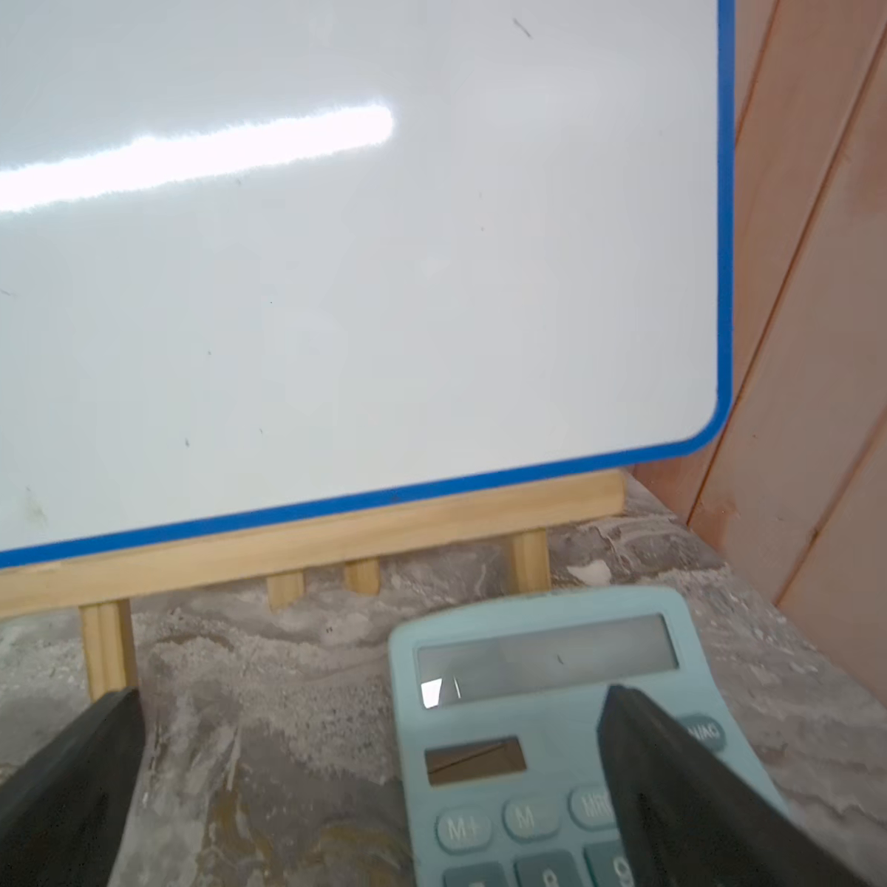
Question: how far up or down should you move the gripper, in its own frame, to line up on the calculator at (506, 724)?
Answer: down: 7.8 centimeters

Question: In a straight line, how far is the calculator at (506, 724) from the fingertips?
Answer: 10.6 centimeters

